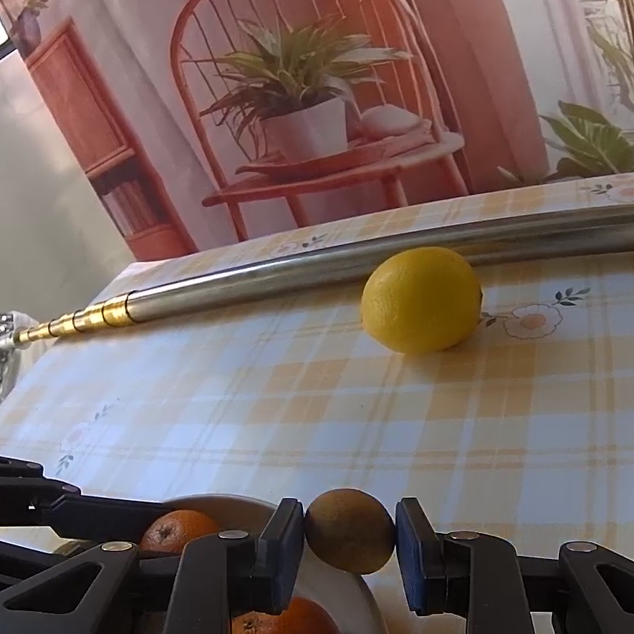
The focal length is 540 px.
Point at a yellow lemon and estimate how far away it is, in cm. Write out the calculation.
Position in the image: (423, 297)
Endpoints: (361, 300), (481, 300)
Apparent span = 481 − 361 = 120 px
Real span ≈ 5.9 cm
Depth = focal length × real span / apparent span = 540 × 5.9 / 120 = 26.6 cm
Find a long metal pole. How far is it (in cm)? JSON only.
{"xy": [132, 307], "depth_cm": 45.2}
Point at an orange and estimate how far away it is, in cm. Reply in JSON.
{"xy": [304, 630], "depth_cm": 15.0}
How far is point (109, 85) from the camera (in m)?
0.752
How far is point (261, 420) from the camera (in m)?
0.288
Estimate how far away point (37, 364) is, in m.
0.510
